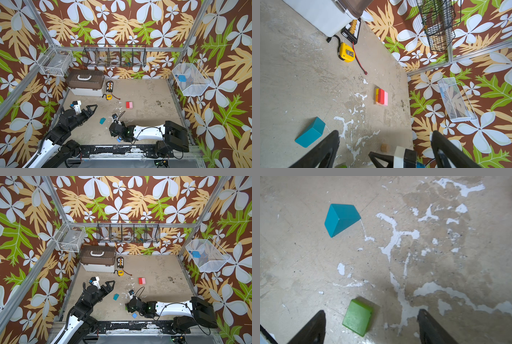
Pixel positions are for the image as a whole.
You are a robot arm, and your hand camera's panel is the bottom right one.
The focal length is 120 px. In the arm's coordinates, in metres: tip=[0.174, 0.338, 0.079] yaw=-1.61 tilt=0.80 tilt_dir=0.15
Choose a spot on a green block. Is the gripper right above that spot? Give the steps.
Green block: pixel (357, 317)
Where the gripper would land: (380, 306)
Error right in the picture: about -0.026 m
Error up in the picture: about -0.010 m
Picture right, in the arm's axes = (cos(yaw), sin(yaw)) = (cos(-1.61), sin(-1.61)) = (-0.039, -0.999)
Picture up, in the arm's axes = (-sin(yaw), cos(yaw)) = (0.999, -0.039)
Move = error right * picture right + error up * picture up = -0.026 * (-0.039, -0.999) + (-0.010) * (0.999, -0.039) = (-0.009, 0.026) m
Goal = tip + move = (0.174, 0.338) + (-0.009, 0.026) = (0.165, 0.364) m
Distance to move = sqrt((-0.009)^2 + 0.026^2) = 0.028 m
Lined up (within 0.02 m)? 0.028 >= 0.02, so no
